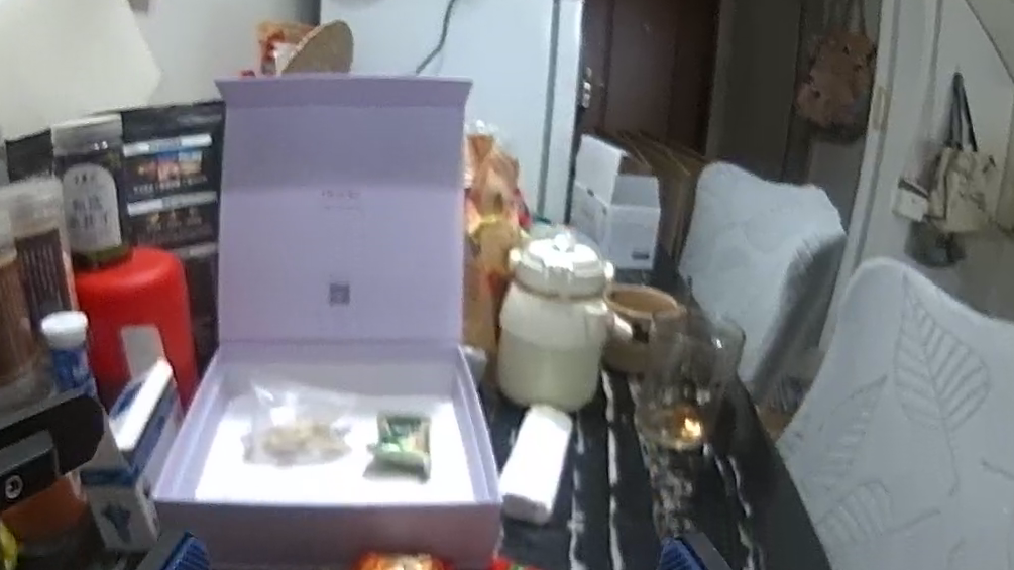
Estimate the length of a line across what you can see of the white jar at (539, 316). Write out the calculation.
True size: about 9.6 cm
Endpoints: (501, 311), (608, 327)
Size in pixels = sqrt((608 - 501)^2 + (327 - 311)^2) = 108 px
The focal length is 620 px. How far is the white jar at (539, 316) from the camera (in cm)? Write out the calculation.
Depth = focal length * true size / size in pixels = 620 * 9.6 / 108 = 55.1 cm
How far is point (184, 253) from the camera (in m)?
0.536
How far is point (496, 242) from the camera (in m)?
0.556
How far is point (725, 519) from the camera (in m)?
0.447
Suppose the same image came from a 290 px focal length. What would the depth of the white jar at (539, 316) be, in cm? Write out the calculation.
Depth = focal length * true size / size in pixels = 290 * 9.6 / 108 = 25.8 cm
